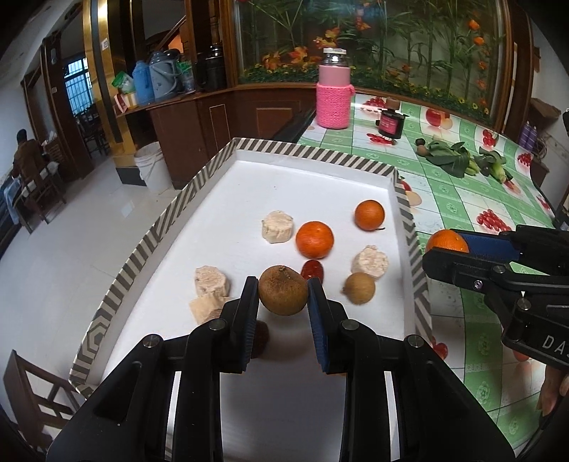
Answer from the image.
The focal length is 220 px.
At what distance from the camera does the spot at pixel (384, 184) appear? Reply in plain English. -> The spot at pixel (384, 184) appears at a camera distance of 26.3 cm.
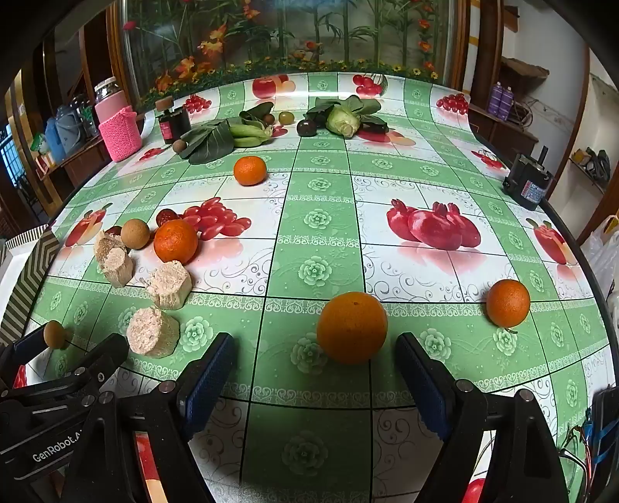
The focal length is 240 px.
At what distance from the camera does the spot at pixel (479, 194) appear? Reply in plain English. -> The spot at pixel (479, 194) appears at a camera distance of 21.1 cm.
